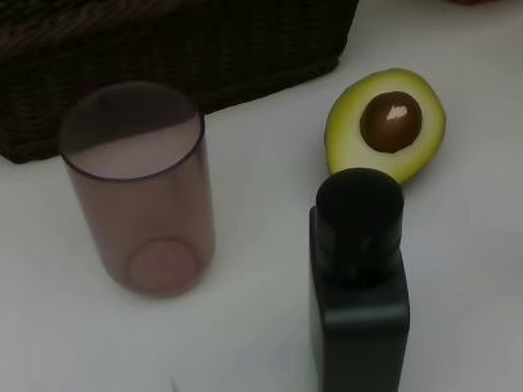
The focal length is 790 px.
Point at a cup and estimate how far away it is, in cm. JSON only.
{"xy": [138, 189], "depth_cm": 34.7}
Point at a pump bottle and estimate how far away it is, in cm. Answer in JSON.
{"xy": [358, 306], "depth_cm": 29.4}
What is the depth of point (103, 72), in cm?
45.7
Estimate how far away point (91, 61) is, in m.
0.447
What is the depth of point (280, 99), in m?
0.533
